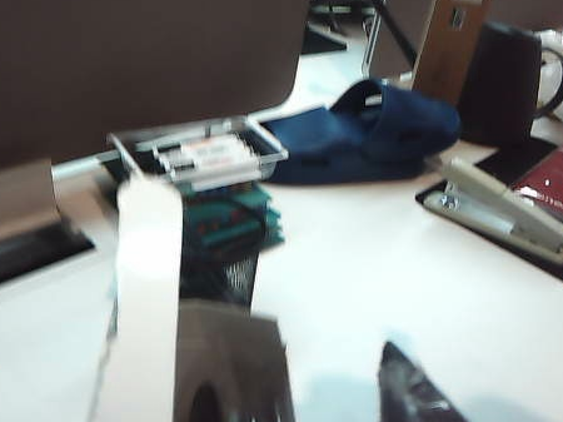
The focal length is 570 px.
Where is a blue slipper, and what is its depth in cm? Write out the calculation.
Location: (378, 134)
Edges: (359, 83), (365, 181)
Size in the image = sqrt((365 - 359)^2 + (181 - 83)^2) = 98 px
Real size: about 13.4 cm
Depth = focal length * real size / size in the image = 570 * 13.4 / 98 = 77.9 cm
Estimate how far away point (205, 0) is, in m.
0.695
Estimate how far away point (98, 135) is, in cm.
67.7
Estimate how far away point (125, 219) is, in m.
0.190
